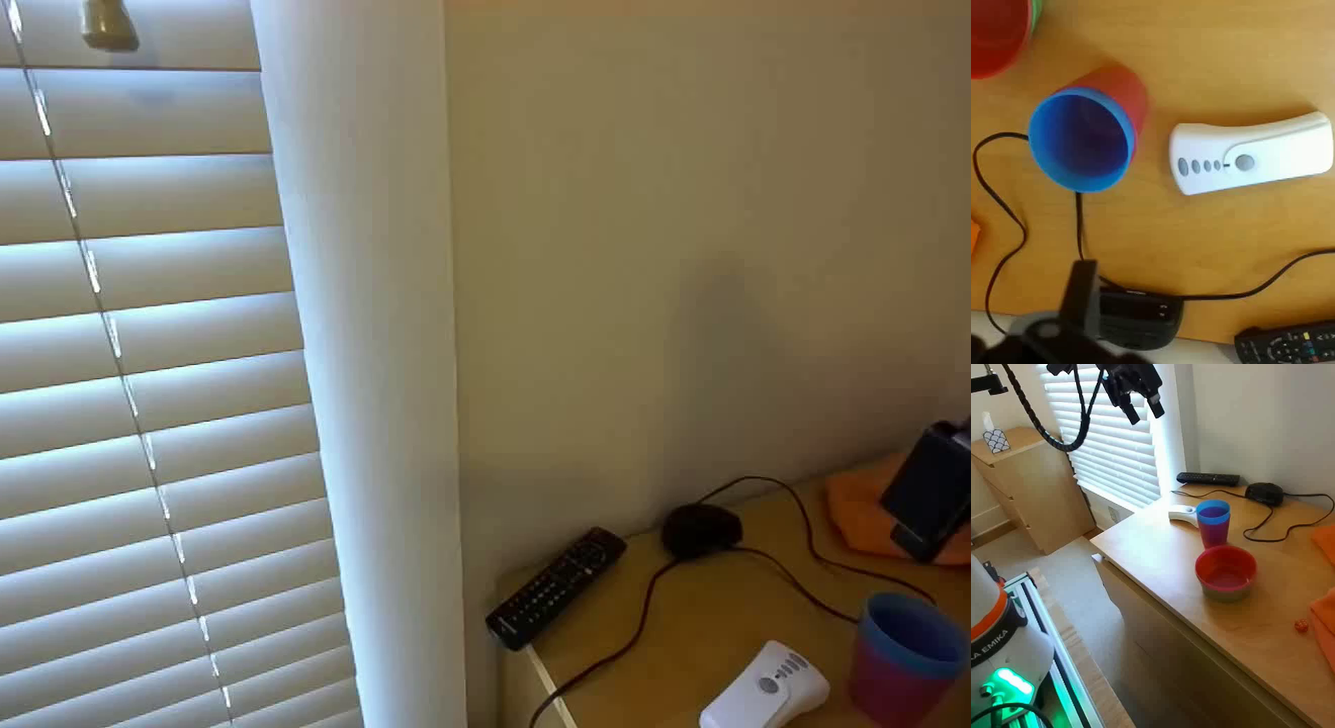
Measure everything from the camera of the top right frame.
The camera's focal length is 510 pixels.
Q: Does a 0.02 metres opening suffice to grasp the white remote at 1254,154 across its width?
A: no
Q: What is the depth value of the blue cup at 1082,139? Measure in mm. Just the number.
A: 427
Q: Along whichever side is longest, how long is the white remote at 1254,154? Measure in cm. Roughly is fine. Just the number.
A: 13
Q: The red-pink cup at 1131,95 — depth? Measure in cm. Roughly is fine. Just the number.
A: 39
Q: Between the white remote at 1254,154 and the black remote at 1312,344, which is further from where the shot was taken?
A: black remote
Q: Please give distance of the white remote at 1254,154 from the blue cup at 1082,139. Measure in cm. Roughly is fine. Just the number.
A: 14
